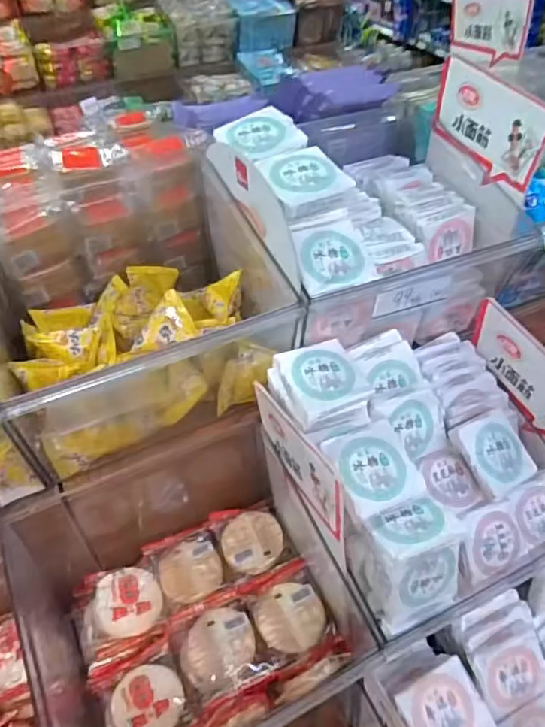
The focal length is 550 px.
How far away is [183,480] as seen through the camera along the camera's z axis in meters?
0.774

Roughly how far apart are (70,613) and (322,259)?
0.546 m

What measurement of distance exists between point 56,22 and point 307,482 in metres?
2.486

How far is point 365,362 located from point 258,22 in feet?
7.721

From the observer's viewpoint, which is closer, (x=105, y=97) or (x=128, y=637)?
(x=128, y=637)

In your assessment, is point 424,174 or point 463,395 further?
point 424,174

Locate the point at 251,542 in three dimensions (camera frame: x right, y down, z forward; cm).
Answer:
(-2.6, 22.3, 69.2)

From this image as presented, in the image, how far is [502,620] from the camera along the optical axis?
0.626m

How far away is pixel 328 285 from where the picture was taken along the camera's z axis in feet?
1.859

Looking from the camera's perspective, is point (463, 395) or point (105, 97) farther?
point (105, 97)

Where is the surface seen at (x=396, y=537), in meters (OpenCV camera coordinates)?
(0.115, 0.160, 0.510)

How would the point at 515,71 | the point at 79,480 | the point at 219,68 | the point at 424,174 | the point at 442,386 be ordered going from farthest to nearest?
the point at 219,68
the point at 515,71
the point at 424,174
the point at 442,386
the point at 79,480

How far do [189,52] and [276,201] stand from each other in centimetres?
227.8

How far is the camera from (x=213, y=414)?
2.203 feet

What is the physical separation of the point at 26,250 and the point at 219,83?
6.569 ft

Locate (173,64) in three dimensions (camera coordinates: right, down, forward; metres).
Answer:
(-0.427, -1.287, 2.392)

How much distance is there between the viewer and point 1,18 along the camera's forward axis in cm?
219.6

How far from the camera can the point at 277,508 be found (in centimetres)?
72.5

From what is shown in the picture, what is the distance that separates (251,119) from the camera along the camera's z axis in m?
0.648

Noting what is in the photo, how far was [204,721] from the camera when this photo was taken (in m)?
0.567

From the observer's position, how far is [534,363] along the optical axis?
0.645 m

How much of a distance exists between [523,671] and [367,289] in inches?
17.92

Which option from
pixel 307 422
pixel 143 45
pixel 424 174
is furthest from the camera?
pixel 143 45
